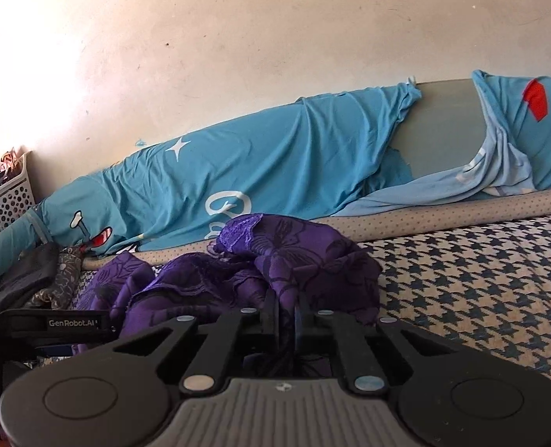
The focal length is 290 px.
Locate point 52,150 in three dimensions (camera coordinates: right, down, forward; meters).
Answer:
(-0.612, -0.203, 0.603)

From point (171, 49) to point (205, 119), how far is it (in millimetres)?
151

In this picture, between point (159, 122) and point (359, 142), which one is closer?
point (359, 142)

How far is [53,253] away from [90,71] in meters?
0.395

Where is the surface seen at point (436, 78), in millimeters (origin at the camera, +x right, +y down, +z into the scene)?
(242, -222, 353)

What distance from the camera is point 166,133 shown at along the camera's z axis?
0.507m

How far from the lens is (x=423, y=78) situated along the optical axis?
0.359 metres

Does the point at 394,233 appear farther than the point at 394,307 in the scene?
Yes

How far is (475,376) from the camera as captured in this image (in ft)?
0.159

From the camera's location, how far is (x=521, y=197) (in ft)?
0.873

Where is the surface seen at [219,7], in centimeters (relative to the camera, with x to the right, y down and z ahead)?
(-9.5, -35.7, 37.6)

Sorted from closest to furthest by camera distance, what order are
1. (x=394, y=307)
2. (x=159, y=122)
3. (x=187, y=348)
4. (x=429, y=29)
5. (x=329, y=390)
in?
(x=329, y=390), (x=187, y=348), (x=394, y=307), (x=429, y=29), (x=159, y=122)

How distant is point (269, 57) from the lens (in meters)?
0.405

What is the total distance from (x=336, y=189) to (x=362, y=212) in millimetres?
44

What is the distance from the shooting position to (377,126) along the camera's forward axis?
0.329 meters

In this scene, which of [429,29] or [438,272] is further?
[429,29]

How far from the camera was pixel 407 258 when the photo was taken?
28.3 cm

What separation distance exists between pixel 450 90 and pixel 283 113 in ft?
0.757

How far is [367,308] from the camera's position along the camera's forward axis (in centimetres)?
20.7

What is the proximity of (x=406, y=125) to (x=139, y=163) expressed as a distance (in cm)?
42.2

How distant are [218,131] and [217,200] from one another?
4.10 inches

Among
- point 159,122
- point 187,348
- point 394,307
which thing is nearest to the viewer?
point 187,348

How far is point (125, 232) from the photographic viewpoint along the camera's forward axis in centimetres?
48.5
